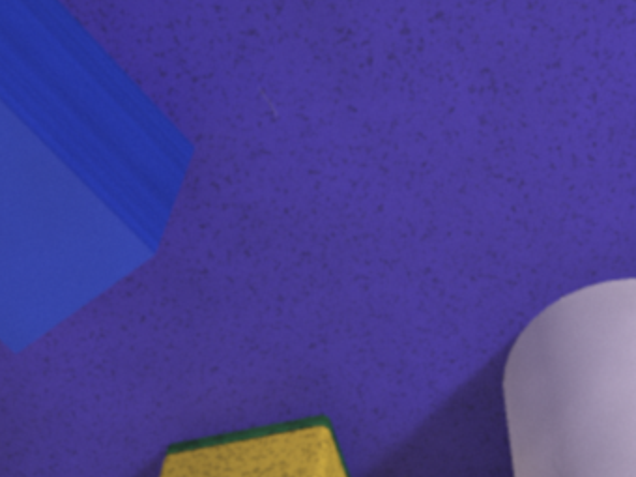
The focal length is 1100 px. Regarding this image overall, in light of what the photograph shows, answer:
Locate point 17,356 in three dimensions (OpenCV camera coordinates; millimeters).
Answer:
(-109, 43, 405)

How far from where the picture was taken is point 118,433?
420mm

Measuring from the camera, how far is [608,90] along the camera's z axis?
13.38 inches

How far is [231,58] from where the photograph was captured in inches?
13.51

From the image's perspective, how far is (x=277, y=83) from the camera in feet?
1.14

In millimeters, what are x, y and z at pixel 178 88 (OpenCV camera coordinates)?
(-43, -47, 349)

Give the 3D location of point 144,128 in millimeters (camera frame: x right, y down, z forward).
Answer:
(-52, -33, 337)

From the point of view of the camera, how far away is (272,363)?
40.0cm

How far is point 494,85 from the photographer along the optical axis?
341 mm

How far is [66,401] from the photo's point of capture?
41.4cm

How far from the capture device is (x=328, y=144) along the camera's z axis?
355 mm

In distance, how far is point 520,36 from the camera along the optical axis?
13.12 inches
